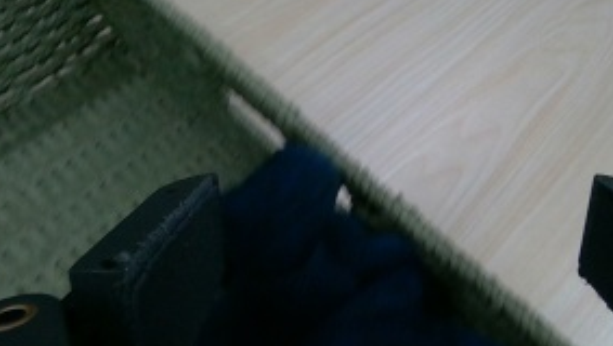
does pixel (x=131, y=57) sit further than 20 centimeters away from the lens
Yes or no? yes
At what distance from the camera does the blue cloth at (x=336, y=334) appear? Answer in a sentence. The range from the camera to the blue cloth at (x=336, y=334) is 13.9 centimeters.
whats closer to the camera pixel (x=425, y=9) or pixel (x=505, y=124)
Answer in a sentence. Measured from the camera, the closer of pixel (x=425, y=9) and pixel (x=505, y=124) is pixel (x=505, y=124).
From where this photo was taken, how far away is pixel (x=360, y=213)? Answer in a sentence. Measured from the camera, pixel (x=360, y=213) is 16.6 centimeters away.
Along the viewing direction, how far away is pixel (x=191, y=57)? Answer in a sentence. The image puts pixel (x=191, y=57) at a depth of 20.7 centimeters.
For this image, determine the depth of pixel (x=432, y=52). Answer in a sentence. From the lens, pixel (x=432, y=52) is about 32.7 centimeters away.
